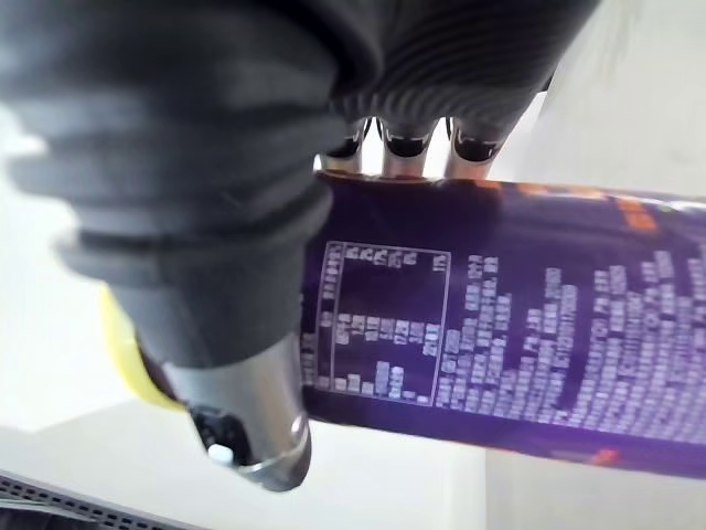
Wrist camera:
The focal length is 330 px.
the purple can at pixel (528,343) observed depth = 8 cm
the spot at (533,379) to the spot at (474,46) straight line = 7 cm
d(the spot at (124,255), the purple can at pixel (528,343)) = 8 cm
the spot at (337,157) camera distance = 12 cm
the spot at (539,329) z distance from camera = 8 cm
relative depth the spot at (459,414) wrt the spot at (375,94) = 2 cm
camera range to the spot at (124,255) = 5 cm
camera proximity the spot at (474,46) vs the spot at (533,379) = The spot at (474,46)
